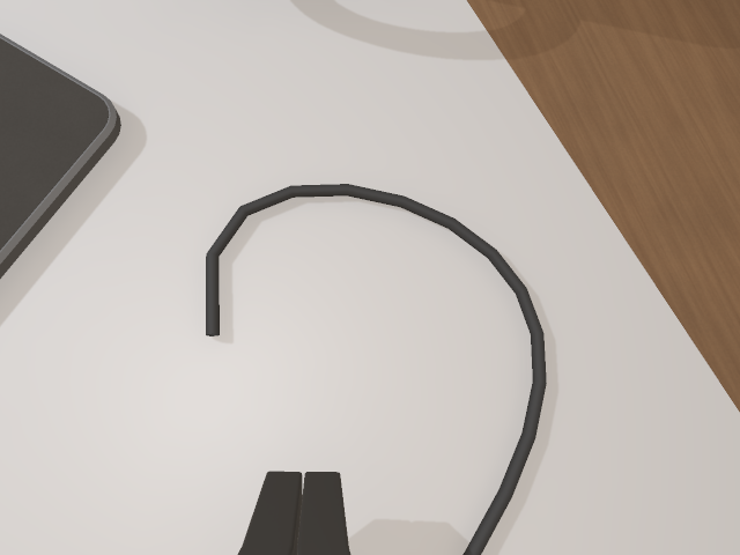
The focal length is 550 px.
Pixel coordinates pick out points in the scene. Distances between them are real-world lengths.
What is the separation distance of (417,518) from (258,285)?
84 mm

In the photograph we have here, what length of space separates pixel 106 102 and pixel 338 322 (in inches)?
4.15

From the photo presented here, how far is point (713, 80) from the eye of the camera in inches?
8.65

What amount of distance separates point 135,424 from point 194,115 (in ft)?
0.34

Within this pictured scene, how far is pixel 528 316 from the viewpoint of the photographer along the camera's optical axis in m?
0.18

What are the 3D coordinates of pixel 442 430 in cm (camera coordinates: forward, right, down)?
(17.0, 2.2, 4.6)

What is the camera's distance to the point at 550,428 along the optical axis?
174 millimetres

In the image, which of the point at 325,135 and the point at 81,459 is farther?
the point at 325,135

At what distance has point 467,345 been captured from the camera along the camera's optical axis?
17.8 centimetres

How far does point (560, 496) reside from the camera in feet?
0.55

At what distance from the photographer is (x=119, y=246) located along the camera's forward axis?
0.17 metres

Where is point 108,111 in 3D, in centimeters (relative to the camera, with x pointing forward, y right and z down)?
(17.6, -8.6, -5.5)

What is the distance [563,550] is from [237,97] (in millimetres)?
178

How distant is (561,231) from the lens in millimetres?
193

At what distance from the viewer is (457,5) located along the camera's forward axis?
0.707 feet

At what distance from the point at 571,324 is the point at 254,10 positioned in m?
0.16

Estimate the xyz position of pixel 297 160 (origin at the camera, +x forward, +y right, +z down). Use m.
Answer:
(0.189, -0.025, -0.040)

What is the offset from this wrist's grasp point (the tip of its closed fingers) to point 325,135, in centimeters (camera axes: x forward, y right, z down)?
(5.1, 0.1, -10.6)

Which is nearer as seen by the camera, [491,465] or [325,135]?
[491,465]

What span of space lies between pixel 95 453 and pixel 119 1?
0.16m

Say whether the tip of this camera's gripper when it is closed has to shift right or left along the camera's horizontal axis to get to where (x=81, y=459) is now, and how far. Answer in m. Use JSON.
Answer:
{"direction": "left", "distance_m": 0.066}

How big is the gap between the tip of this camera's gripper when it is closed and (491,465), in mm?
60

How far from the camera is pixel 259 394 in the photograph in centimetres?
16.5
